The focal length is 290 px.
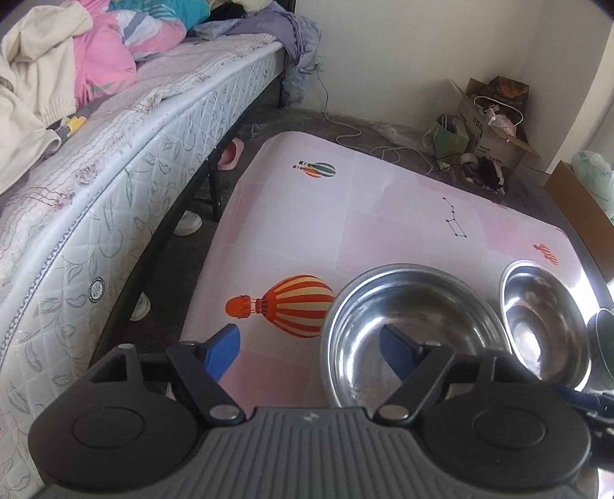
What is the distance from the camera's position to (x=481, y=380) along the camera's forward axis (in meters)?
0.07

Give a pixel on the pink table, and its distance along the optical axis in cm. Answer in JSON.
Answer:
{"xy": [384, 215], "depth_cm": 33.9}

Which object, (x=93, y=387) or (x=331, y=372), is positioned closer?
(x=93, y=387)

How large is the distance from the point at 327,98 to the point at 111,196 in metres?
1.42

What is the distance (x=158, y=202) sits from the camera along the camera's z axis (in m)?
0.52

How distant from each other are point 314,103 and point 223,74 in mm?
998

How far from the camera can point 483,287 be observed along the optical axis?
0.29m

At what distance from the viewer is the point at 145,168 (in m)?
0.44

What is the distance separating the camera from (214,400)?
0.06 metres

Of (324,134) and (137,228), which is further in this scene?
(324,134)

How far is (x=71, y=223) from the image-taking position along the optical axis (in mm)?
287

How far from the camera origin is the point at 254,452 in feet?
0.15

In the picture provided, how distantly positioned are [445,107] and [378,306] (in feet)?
5.28

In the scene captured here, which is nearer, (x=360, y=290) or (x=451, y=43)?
(x=360, y=290)

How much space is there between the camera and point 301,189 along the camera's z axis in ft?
1.11

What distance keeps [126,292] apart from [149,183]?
0.21 metres

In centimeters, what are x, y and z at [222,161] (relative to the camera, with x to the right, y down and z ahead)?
(-35.6, -41.7, 108.9)

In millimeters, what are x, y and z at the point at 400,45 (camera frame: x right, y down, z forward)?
(473, -1131, 1121)
